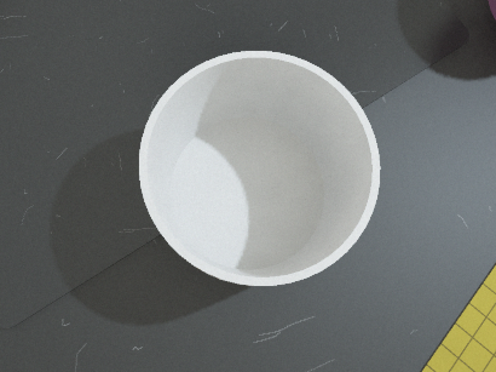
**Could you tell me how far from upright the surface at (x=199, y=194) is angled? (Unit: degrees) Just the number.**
90

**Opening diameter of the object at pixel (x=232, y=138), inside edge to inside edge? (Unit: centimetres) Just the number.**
11.2

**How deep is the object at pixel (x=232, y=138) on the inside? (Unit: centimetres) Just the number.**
7.7

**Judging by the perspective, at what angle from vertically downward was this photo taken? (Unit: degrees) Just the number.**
12

